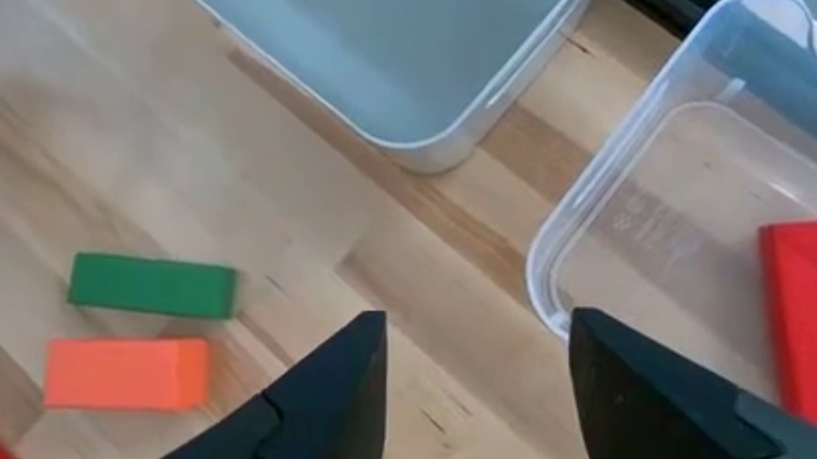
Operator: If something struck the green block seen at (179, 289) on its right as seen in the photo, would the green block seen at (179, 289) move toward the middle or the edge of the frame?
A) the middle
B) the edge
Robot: B)
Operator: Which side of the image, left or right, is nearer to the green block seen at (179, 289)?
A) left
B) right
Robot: A)
